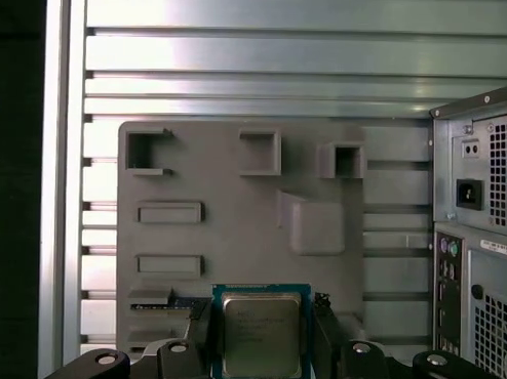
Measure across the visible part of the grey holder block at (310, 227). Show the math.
Physical span ~ 3.0 cm
Opposite edges: (310, 201), (312, 255)
Apparent span = sqrt((312 - 310)**2 + (255 - 201)**2) = 54 px
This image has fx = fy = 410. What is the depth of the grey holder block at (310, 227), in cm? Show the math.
Distance from the camera = focal length * physical span / apparent span = 410 * 3.0 / 54 = 22.8 cm
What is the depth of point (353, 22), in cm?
37.3
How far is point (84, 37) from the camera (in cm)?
37.0
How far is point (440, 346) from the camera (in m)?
0.347
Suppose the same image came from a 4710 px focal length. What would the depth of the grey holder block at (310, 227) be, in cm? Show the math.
Distance from the camera = focal length * physical span / apparent span = 4710 * 3.0 / 54 = 261.7 cm
